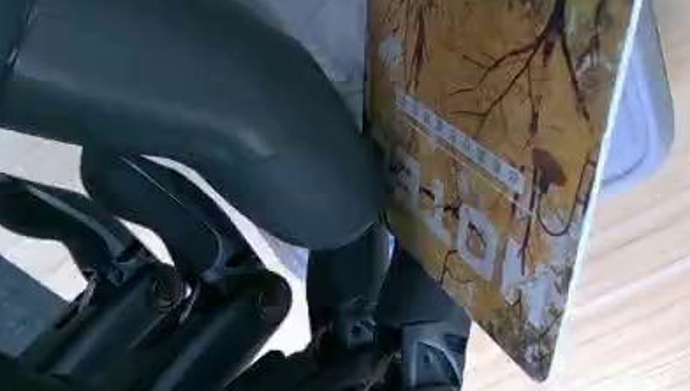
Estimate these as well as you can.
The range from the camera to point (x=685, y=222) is one hundred ninety-two millimetres.
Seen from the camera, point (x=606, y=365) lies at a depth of two hundred twenty-six millimetres.
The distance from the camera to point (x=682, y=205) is one hundred eighty-eight millimetres.
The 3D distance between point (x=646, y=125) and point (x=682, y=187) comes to fifty-two millimetres.
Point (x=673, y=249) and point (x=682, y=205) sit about fifteen millimetres from each other.
